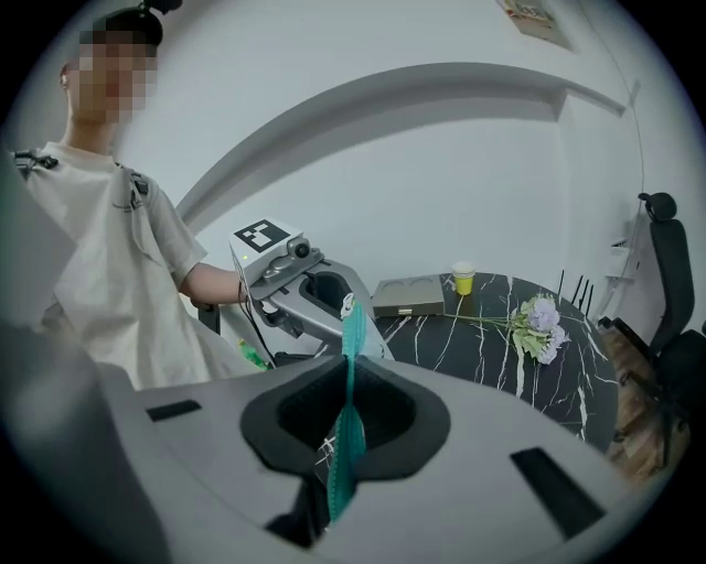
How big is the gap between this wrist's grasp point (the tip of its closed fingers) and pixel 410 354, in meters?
0.35

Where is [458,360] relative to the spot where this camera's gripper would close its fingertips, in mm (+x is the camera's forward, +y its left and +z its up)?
(212, -246, -137)

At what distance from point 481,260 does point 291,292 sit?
2.553ft

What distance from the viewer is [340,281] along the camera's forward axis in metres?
0.19

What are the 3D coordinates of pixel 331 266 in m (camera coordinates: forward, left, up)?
(0.207, 0.027, 0.014)

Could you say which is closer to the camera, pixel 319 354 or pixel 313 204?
pixel 319 354

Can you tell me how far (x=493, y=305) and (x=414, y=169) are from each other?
544 mm

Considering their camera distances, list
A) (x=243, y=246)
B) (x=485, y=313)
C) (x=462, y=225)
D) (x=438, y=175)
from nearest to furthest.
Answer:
(x=243, y=246) → (x=485, y=313) → (x=438, y=175) → (x=462, y=225)

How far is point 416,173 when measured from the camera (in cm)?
54.2

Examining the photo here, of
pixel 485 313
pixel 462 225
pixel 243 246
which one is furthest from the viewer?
pixel 462 225

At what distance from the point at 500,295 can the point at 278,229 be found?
24.90 inches

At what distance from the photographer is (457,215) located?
1.881 feet

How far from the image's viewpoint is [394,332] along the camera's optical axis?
478 millimetres

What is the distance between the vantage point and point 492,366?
26.9 cm

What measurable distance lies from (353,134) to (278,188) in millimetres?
391

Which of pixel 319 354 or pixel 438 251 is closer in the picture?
pixel 319 354

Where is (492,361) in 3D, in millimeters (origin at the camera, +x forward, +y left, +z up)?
(277, -304, -185)

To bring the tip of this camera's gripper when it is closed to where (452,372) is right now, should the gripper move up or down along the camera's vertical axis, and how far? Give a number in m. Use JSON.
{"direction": "down", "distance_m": 0.153}

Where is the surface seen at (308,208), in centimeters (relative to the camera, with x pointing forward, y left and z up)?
(67.2, 19.2, 29.5)

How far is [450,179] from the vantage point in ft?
1.72

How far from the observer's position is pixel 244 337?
3.748 ft

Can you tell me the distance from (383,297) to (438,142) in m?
0.62

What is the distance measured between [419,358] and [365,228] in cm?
51.1

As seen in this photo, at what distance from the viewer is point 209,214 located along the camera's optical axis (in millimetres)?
787

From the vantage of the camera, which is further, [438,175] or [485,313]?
[438,175]

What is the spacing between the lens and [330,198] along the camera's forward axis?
0.64 metres

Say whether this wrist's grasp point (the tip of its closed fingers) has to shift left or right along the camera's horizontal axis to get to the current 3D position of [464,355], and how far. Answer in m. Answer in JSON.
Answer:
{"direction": "right", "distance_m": 0.267}
